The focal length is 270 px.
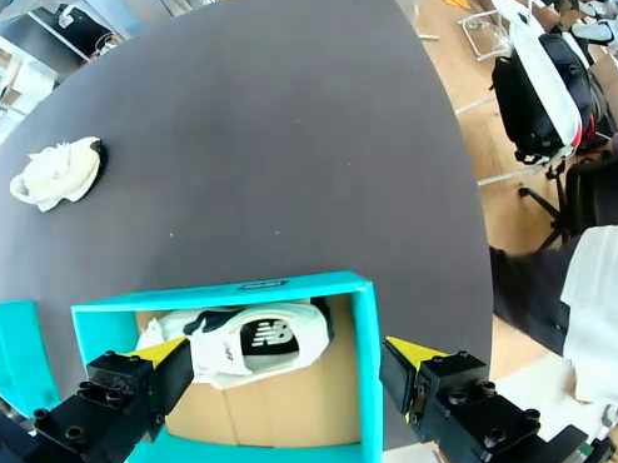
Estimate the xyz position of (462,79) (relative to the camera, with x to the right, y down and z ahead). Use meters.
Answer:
(0.916, -0.892, 1.174)

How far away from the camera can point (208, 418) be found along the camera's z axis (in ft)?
1.123

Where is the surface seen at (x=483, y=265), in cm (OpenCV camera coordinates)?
(28.1, 5.1, 35.5)

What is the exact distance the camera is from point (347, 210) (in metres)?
0.370

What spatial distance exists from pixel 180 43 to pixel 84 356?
61.2cm

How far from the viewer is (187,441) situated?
1.090ft

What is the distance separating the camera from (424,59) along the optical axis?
389 mm

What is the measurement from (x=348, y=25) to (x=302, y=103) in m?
0.222

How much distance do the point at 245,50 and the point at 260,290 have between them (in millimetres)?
435

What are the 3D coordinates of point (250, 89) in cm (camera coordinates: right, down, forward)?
(-9.4, -24.2, 39.5)

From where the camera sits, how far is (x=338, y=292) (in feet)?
0.735

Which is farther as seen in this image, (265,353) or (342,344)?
(342,344)

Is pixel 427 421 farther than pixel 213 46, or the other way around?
pixel 213 46

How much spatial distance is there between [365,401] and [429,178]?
32.7 centimetres

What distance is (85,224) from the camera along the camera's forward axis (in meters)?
0.389

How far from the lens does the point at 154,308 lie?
0.228 m

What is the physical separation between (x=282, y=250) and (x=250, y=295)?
146 mm

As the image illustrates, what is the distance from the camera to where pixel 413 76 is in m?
0.386

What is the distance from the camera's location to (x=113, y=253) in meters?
0.381

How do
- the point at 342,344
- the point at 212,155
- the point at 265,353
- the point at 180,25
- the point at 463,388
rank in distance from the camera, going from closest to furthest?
the point at 463,388, the point at 265,353, the point at 342,344, the point at 212,155, the point at 180,25

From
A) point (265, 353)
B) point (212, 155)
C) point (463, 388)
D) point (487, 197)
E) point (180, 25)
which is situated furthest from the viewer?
point (487, 197)

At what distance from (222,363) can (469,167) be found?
454mm
